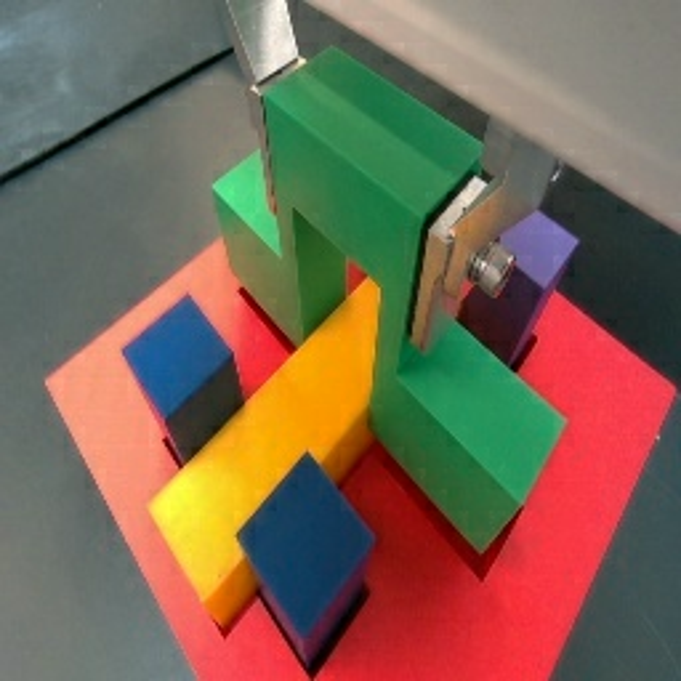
pixel column 67, row 602 depth ... 21cm
distance between pixel column 160, row 434 and pixel column 551, row 363 ... 20cm
measured depth of pixel column 368, row 567 ... 17cm
pixel column 160, row 434 z distance from camera ... 20cm
pixel column 78, row 607 camera range ... 21cm
